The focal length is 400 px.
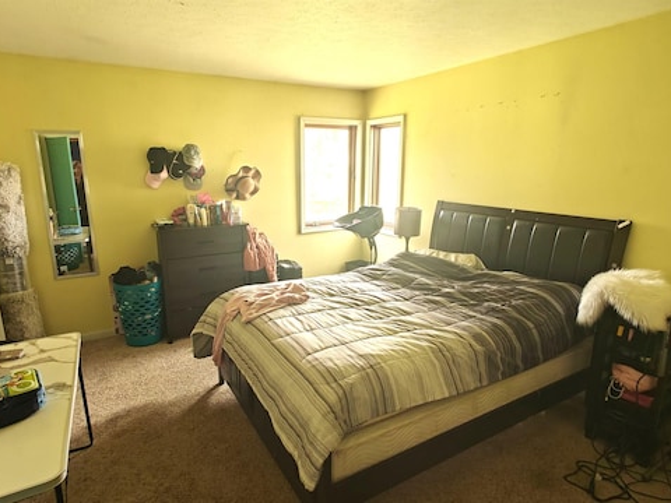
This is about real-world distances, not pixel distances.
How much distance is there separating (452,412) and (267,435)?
0.92 m

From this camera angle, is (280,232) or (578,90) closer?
(578,90)

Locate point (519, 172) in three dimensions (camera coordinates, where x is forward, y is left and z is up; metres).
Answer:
(3.09, -1.41, 0.61)

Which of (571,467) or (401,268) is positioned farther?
(401,268)

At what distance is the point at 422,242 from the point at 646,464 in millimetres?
2362

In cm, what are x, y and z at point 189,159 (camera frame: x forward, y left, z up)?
(360, 134, 84)

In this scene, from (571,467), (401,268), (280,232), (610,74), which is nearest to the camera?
(571,467)

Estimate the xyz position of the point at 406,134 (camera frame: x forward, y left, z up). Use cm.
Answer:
(406, -72, 119)

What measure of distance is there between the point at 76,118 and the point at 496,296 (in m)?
3.52

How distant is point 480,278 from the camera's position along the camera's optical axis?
9.51ft

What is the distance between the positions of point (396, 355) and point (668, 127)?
2.05 meters

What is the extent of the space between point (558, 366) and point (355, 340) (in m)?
1.32

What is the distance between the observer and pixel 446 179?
145 inches

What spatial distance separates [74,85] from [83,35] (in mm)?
798

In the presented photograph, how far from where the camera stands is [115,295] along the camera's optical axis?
134 inches

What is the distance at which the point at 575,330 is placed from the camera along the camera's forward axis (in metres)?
2.41

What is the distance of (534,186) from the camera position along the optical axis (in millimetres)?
3004

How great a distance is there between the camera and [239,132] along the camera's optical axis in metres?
3.94

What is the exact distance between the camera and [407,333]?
2071 mm

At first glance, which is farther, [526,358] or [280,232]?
[280,232]

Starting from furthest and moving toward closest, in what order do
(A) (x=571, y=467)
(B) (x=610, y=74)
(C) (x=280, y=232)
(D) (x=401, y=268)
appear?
(C) (x=280, y=232) > (D) (x=401, y=268) > (B) (x=610, y=74) > (A) (x=571, y=467)

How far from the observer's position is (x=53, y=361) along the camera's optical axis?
62.5 inches

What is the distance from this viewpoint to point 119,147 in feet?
11.2
